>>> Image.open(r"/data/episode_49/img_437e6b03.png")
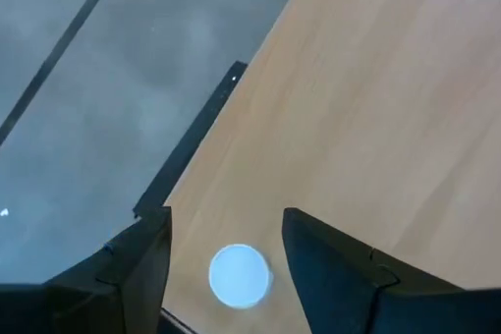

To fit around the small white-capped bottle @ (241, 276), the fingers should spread 2.6 centimetres.
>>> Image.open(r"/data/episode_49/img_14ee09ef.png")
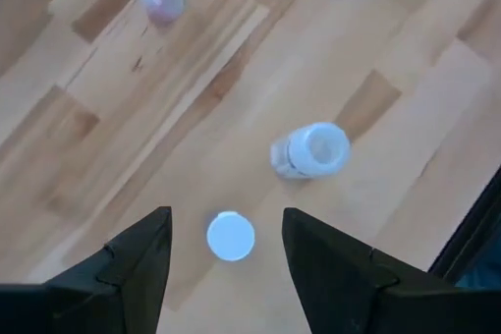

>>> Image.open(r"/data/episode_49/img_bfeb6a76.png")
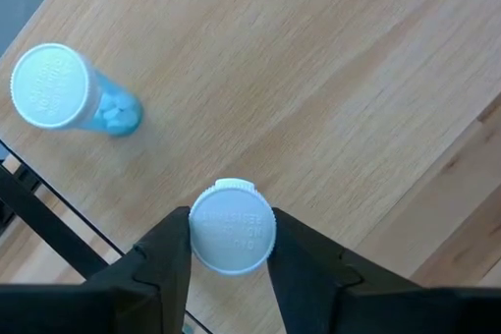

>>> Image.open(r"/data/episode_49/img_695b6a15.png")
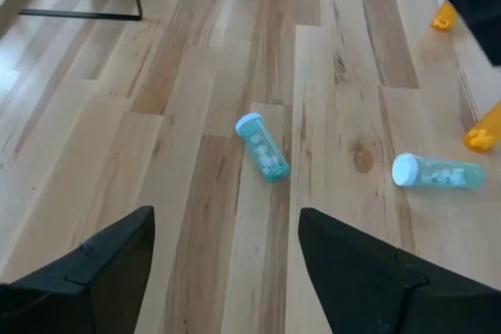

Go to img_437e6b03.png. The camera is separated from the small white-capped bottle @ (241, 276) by 13.5 centimetres.
